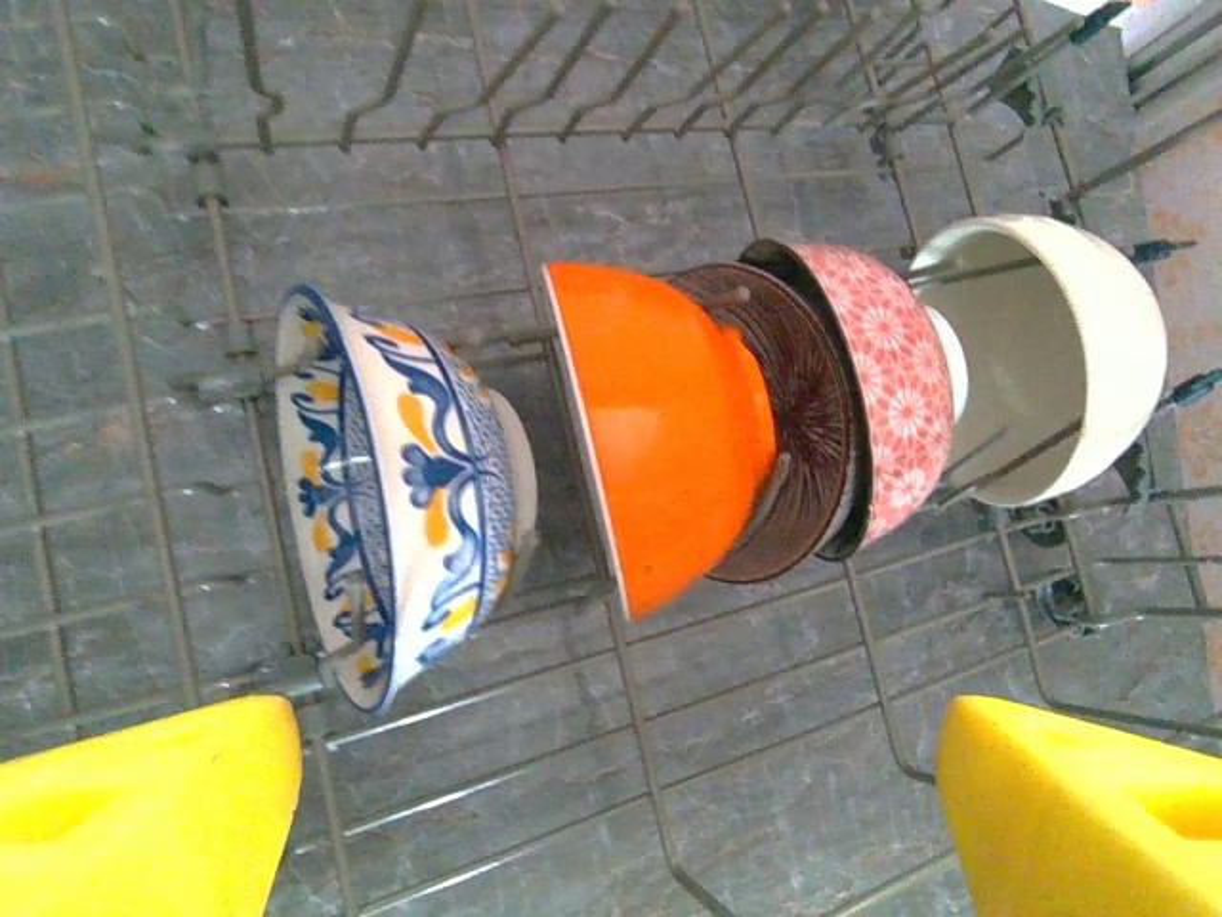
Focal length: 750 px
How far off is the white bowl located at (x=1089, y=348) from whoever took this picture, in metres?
about 0.245 metres

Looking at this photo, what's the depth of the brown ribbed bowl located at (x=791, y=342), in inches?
about 9.1 inches

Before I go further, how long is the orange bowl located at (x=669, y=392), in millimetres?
about 90 millimetres

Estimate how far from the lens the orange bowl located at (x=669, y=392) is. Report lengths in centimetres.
about 20.1 centimetres

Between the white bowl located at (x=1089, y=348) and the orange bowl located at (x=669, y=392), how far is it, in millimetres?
about 150 millimetres

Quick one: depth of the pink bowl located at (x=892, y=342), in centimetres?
about 21.9 centimetres

